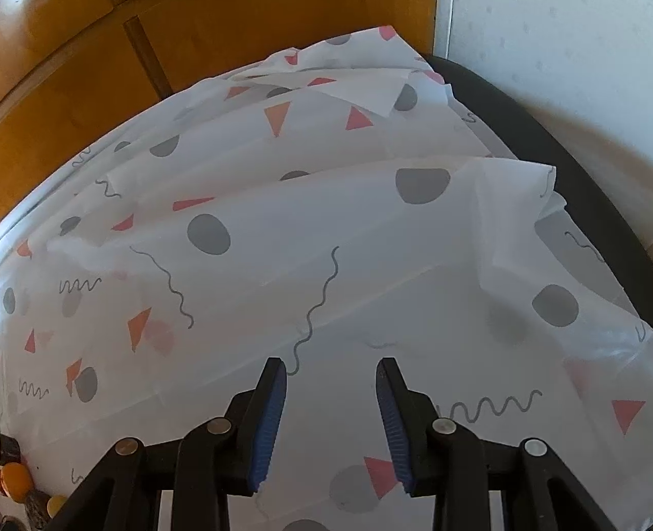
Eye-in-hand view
(1) How far is point (498, 59) from where the picture was taken? In cm, please.
Solution: From where the picture was taken, point (498, 59) is about 29.1 centimetres away.
(2) How far is point (102, 177) from where the picture was taken? In cm, please.
Solution: From where the picture was taken, point (102, 177) is about 23.2 centimetres away.
(3) How far is point (481, 79) from where the picture was taken? In cm, please.
Solution: From where the picture was taken, point (481, 79) is about 31.1 centimetres away.
(4) How far is point (516, 157) from where the picture was taken? In cm, please.
Solution: From where the picture was taken, point (516, 157) is about 23.7 centimetres away.
(5) How far is point (423, 30) from where the picture was taken? In cm, please.
Solution: From where the picture was taken, point (423, 30) is about 35.0 centimetres away.
(6) How far is point (587, 235) from where the picture was taken? In cm, please.
Solution: From where the picture was taken, point (587, 235) is about 19.4 centimetres away.
(7) Does point (225, 377) lie beyond 10 centimetres of the camera?
Solution: yep
